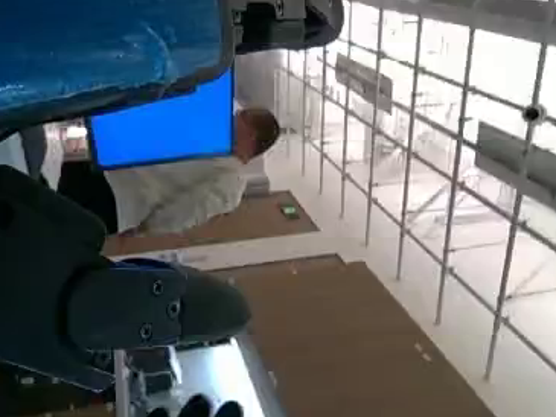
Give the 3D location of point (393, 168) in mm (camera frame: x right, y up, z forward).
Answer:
(739, 262, 3904)

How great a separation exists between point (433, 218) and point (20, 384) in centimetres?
235.1

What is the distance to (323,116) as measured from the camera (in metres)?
4.466

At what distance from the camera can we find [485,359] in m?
2.941

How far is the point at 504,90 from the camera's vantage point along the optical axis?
9.669ft

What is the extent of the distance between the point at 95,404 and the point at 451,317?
181.7 cm

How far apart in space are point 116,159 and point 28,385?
5.167 feet

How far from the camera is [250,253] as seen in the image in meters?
3.631

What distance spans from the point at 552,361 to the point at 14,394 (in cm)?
229.1

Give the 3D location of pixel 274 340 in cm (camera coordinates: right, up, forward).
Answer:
(-1.8, -62.0, 284.1)

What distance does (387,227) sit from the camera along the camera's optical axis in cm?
384.1

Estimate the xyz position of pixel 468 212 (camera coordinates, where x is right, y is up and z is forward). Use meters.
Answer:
(1.026, -0.019, 3.316)

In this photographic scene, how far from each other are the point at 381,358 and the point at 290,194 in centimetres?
183.1

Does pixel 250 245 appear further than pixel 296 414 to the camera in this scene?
Yes

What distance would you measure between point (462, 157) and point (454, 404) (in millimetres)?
1351

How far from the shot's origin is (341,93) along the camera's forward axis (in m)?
4.420

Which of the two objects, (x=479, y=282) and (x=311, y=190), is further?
(x=311, y=190)

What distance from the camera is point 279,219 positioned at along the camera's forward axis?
405.9 cm

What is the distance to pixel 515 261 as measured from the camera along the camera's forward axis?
3026 mm

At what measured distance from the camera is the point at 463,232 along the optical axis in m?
3.331
